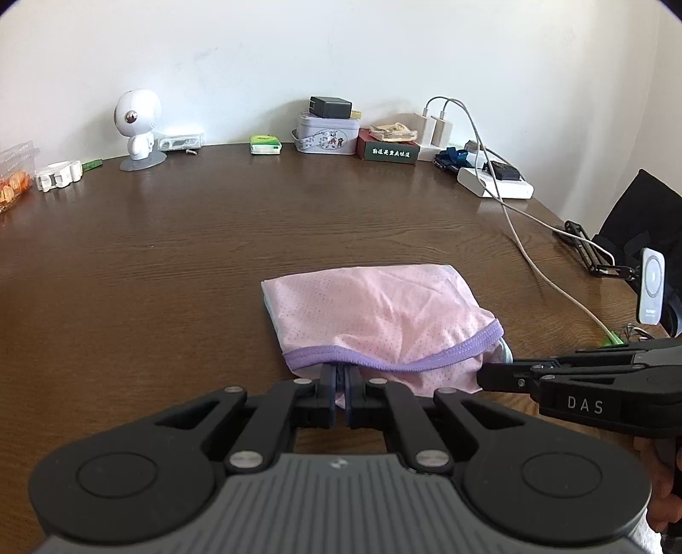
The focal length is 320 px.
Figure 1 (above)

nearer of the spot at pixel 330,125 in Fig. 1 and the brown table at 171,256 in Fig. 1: the brown table at 171,256 in Fig. 1
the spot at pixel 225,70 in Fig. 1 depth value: 44.4 centimeters
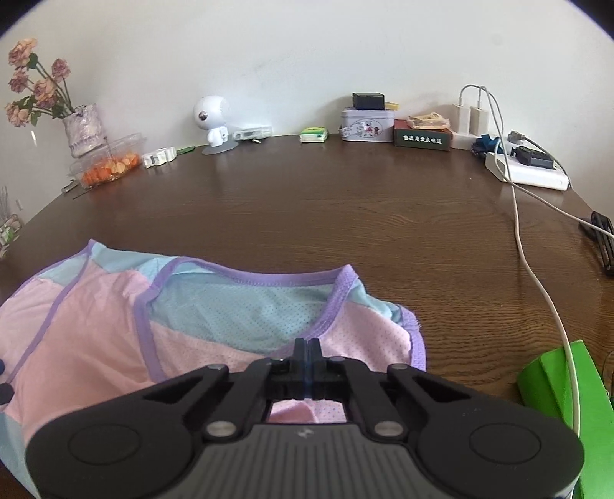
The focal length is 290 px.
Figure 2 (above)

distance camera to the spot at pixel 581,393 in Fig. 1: 10.5 centimeters
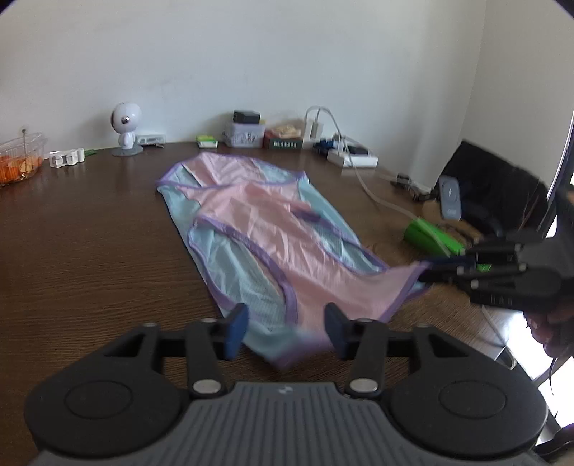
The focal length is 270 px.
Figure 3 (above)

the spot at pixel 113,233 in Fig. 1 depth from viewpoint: 28.2 centimeters
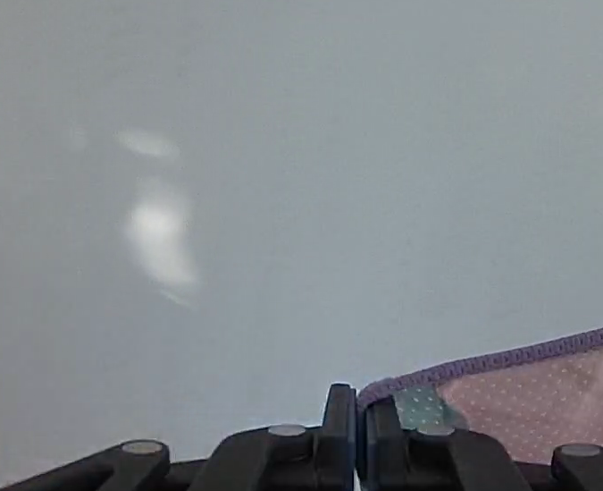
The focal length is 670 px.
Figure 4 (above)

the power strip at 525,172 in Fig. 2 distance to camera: 31.6 centimeters
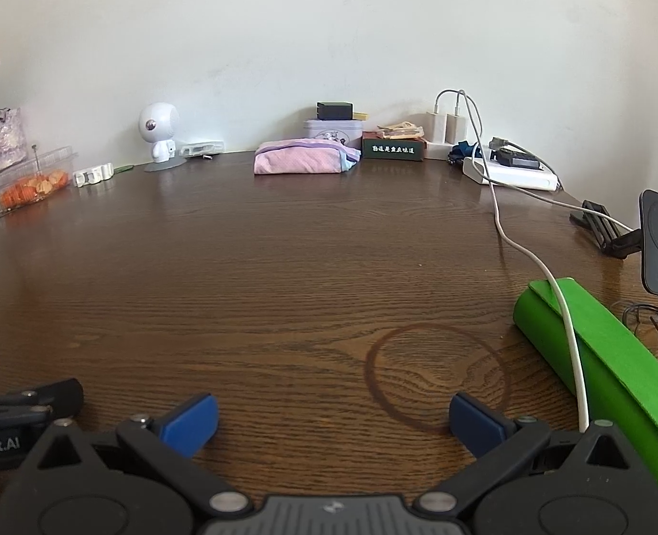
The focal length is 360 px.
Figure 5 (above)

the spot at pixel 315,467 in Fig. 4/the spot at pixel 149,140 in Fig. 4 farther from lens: the spot at pixel 149,140 in Fig. 4
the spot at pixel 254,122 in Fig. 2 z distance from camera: 60.0 centimeters
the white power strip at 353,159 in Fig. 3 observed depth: 67.3 centimeters
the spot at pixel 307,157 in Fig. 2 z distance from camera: 45.3 centimeters
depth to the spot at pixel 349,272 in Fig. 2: 21.1 centimeters
